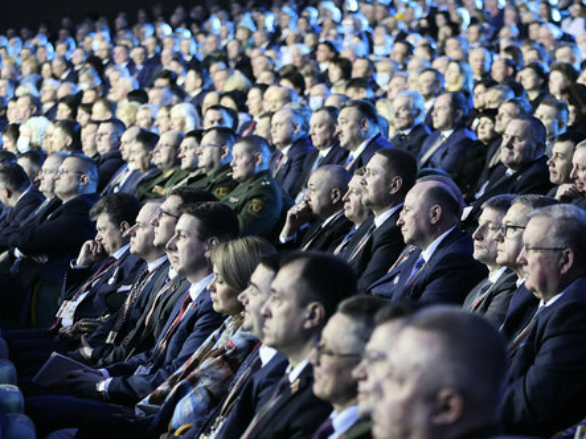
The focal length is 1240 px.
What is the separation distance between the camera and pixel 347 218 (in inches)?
222

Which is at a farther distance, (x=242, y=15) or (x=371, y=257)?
(x=242, y=15)

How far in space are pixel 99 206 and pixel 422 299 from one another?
85.1 inches

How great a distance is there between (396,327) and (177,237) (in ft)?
8.38

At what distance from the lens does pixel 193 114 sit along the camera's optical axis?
8.72 meters

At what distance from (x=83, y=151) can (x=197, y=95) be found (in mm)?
2218

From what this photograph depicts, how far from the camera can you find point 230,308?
4.05 m

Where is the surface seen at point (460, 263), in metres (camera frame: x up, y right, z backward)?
(-0.16, 0.60, -4.38)

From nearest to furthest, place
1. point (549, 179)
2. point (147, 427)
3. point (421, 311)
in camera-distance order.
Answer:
point (421, 311) → point (147, 427) → point (549, 179)

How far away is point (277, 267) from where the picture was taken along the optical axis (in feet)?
11.0

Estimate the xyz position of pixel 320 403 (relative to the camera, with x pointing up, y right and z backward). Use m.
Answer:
(-0.45, 0.07, -3.00)

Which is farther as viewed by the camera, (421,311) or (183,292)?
(183,292)

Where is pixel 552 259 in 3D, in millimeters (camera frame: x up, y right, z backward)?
(-115, 740, -3517)

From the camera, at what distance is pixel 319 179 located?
572cm

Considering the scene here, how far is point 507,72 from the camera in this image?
9869 millimetres

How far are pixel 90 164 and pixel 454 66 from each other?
3423 mm

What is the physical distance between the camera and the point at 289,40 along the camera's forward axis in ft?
41.5

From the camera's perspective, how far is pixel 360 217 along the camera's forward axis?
17.8 ft

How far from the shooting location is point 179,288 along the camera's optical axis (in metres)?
4.87

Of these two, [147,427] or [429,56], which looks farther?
[429,56]

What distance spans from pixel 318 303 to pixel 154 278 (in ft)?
7.19

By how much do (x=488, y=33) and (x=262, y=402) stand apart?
33.2 feet

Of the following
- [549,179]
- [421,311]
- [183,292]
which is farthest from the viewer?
[549,179]
